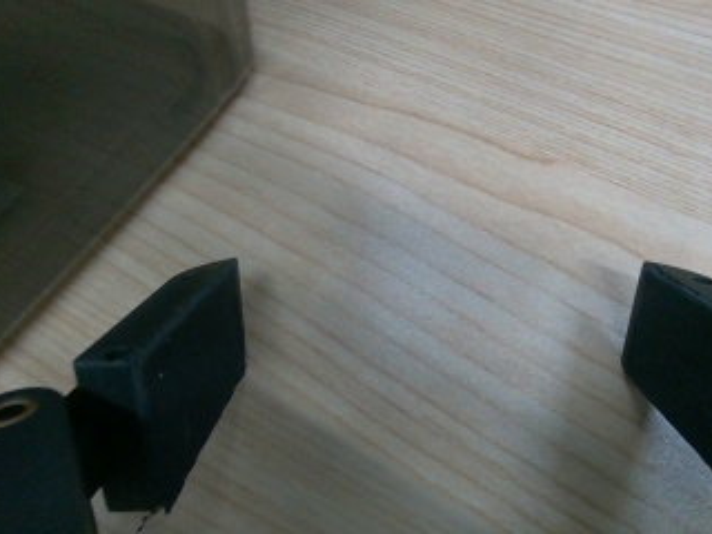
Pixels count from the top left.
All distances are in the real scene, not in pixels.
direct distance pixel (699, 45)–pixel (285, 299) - 14.5 cm.
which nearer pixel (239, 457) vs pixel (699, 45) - Pixel (239, 457).
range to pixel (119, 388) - 6.1 cm.
